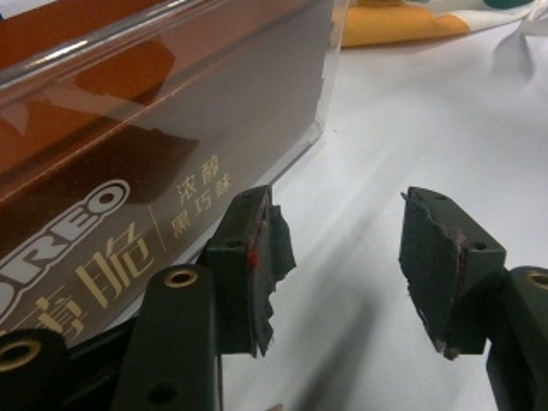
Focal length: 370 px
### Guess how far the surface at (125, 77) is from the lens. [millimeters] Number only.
70

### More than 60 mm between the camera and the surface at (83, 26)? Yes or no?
Yes.

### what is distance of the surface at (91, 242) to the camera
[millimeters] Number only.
78

